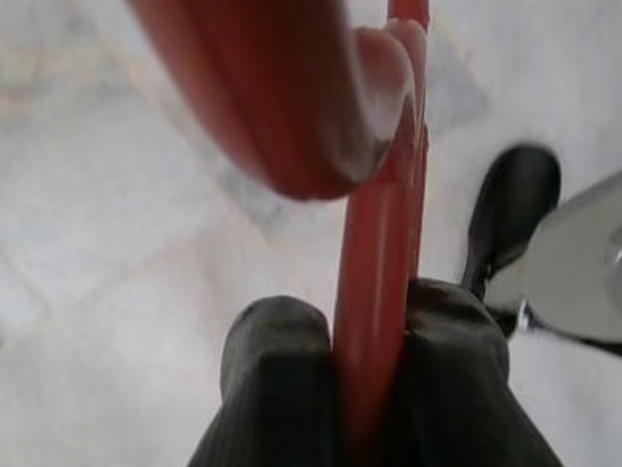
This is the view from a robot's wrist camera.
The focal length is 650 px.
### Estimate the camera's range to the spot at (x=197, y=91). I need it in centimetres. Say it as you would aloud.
seven centimetres

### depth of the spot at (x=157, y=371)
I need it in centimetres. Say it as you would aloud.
sixty-nine centimetres

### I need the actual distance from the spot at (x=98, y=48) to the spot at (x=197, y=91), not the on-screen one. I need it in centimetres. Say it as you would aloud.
sixty-four centimetres

